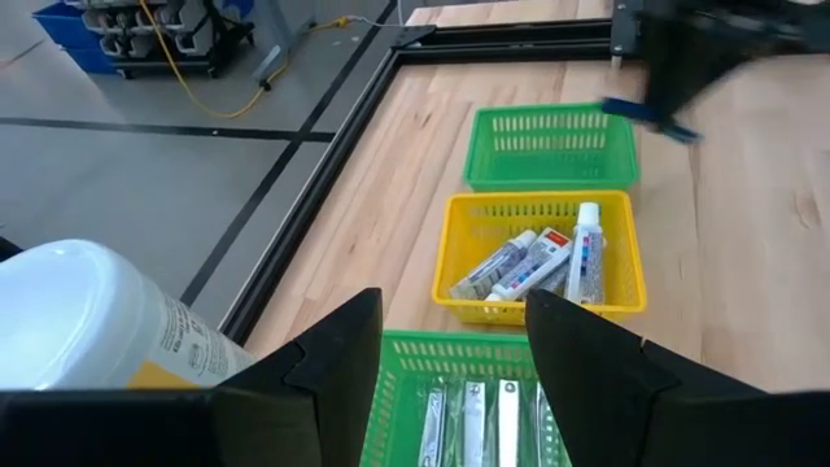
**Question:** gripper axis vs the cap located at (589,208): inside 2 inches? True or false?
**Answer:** False

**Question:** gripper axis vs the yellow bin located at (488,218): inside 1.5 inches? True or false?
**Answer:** False

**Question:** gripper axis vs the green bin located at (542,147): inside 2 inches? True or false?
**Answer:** False

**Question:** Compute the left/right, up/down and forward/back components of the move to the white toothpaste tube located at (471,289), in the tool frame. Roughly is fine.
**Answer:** Right: 1 inch, down: 4 inches, forward: 9 inches

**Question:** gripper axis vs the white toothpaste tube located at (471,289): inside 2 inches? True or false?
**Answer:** False

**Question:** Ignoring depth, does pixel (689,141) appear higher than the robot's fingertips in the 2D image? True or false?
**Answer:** True

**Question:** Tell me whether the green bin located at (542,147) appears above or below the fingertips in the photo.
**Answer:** Above

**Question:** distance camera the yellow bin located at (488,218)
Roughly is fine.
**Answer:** 15 inches

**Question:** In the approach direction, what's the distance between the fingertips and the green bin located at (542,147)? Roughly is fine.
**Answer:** 15 inches

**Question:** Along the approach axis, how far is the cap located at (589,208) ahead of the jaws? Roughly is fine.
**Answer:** 9 inches

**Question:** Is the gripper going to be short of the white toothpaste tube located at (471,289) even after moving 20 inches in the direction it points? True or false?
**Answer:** False

